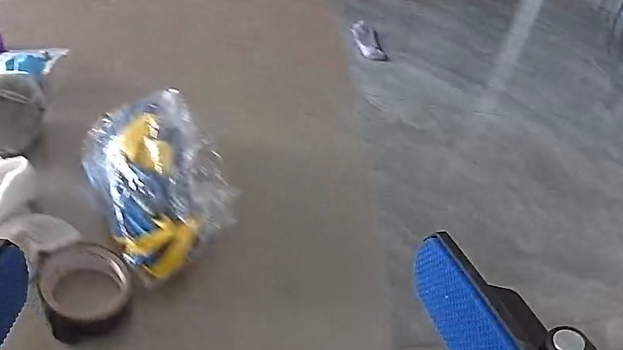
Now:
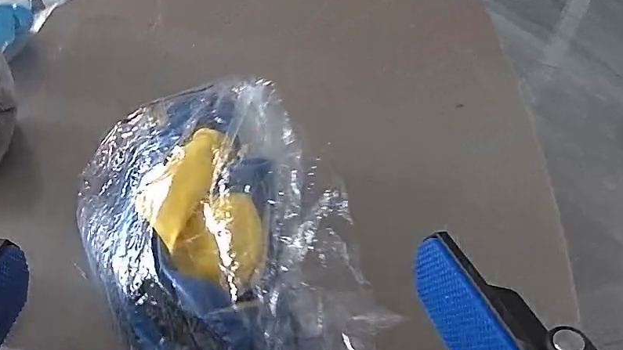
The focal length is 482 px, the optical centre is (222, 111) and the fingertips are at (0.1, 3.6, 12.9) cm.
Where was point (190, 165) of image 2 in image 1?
[138, 127]
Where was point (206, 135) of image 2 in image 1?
[146, 117]
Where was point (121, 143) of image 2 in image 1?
[105, 124]
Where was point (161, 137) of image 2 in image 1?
[129, 116]
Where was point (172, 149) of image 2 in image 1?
[136, 120]
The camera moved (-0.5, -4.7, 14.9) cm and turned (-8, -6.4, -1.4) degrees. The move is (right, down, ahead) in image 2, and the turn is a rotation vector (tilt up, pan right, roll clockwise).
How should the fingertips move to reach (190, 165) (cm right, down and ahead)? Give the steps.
In image 1: (138, 127)
Lens distortion: small
Without the rotation = (138, 127) rotated by (8, 6.4, 1.4) degrees = (193, 58)
Disparity in y = 58 - 165 = -107 px
Pixels from centre = 58 - 111 = -53 px
Depth = (focal length · move down - pixels from centre · move ahead) / disparity = (482 · (-4.7) - (-53) · 14.9) / (-107) = (-2265.4 - (-789.7)) / (-107) = -1475.7 / (-107) = 13.8 cm
Right of the camera = (x - centre x) · depth / focal length = (190 - 222) · 13.8 / 482 = -0.9 cm
Down from the camera = (y - centre y) · depth / focal length = (165 - 111) · 13.8 / 482 = 1.5 cm
From the fingertips = (right, down, depth) - fingertips = (-0.9, 1.5, 13.8) - (0.1, 3.6, 12.9) = (-1.0, -2.1, 0.9) cm
Between the fingers? maybe
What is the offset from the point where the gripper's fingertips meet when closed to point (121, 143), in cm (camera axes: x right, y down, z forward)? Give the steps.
In image 1: (105, 124)
Lens distortion: small
Without the rotation = (105, 124) rotated by (8, 6.4, 1.4) degrees = (161, 55)
Disparity in y = 55 - 143 = -88 px
Pixels from centre = 55 - 111 = -56 px
Depth = (focal length · move down - pixels from centre · move ahead) / disparity = (482 · (-4.7) - (-56) · 14.9) / (-88) = (-2265.4 - (-834.4)) / (-88) = -1431 / (-88) = 16.3 cm
Right of the camera = (x - centre x) · depth / focal length = (121 - 222) · 16.3 / 482 = -3.4 cm
Down from the camera = (y - centre y) · depth / focal length = (143 - 111) · 16.3 / 482 = 1.1 cm
From the fingertips = (right, down, depth) - fingertips = (-3.4, 1.1, 16.3) - (0.1, 3.6, 12.9) = (-3.5, -2.5, 3.4) cm
Between the fingers? no
